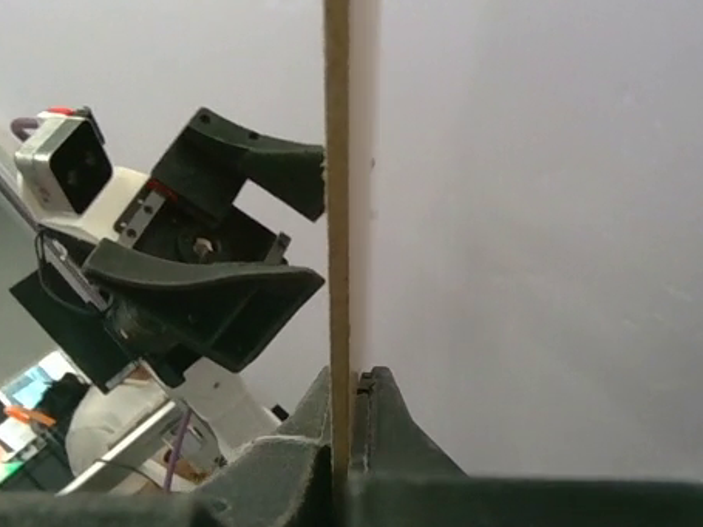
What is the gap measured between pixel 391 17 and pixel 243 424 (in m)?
0.432

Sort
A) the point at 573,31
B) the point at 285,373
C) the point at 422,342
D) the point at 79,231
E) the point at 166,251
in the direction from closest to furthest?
the point at 166,251 < the point at 79,231 < the point at 573,31 < the point at 422,342 < the point at 285,373

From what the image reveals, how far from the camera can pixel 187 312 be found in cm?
36.4

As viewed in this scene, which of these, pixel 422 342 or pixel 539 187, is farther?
pixel 422 342

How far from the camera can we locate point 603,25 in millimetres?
652

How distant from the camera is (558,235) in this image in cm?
71.6

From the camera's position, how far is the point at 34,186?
392 millimetres

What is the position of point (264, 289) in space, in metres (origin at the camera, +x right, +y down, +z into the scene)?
(-0.044, 0.014, 0.349)

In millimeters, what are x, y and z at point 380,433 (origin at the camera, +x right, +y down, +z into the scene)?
(4, 25, 98)

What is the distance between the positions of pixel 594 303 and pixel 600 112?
8.10 inches

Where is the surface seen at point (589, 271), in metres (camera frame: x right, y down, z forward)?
(0.260, 0.009, 0.719)

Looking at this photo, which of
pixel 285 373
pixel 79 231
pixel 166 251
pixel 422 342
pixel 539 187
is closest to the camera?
pixel 166 251

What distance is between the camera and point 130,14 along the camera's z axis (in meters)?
0.778

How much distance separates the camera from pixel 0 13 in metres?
0.818

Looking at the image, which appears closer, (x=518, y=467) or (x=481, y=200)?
(x=481, y=200)

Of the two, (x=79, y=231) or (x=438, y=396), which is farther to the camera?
(x=438, y=396)

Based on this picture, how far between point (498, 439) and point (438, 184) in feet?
1.049

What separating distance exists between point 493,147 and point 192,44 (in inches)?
13.95

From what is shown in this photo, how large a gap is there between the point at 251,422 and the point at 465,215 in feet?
1.045

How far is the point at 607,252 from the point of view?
0.708m

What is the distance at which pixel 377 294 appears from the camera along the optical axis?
786 mm

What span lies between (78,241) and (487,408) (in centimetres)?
52.6

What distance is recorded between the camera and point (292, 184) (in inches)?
16.59
